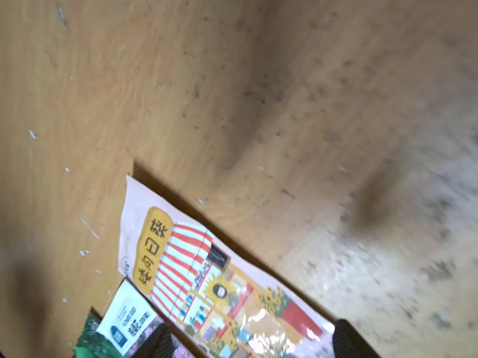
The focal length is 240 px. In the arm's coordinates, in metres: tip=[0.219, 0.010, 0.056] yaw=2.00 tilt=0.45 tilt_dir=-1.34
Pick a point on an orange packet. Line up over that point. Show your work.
Orange packet: pixel (222, 293)
Where the gripper would land: (286, 260)
Error right in the image ≈ -0.044 m
Error up in the image ≈ -0.039 m
Image right, in the arm's axes = (cos(yaw), sin(yaw)) = (cos(2.00), sin(2.00)) = (-0.416, 0.909)
Image up, in the arm's axes = (-sin(yaw), cos(yaw)) = (-0.909, -0.416)
Move = error right × image right + error up × image up = -0.044 × (-0.416, 0.909) + (-0.039) × (-0.909, -0.416) = (0.054, -0.024) m
Target = tip + move = (0.219, 0.010) + (0.054, -0.024) = (0.273, -0.014) m
Length of the move = √(0.054² + (-0.024)²) = 0.059 m
Already lined up (within 0.02 m)? 0.059 ≥ 0.02, so no
